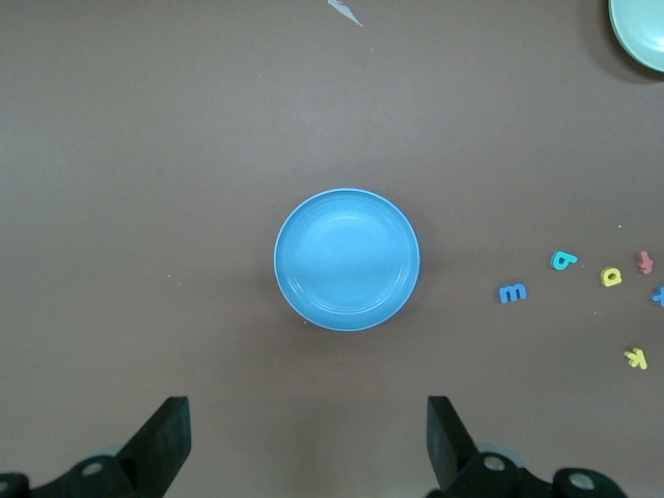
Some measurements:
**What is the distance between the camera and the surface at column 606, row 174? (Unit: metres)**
0.548

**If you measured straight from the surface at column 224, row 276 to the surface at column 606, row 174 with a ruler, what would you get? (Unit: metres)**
0.550

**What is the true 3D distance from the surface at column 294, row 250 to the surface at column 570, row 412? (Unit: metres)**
0.487

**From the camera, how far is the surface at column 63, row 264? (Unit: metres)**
0.572

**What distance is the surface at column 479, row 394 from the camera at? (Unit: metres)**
0.605

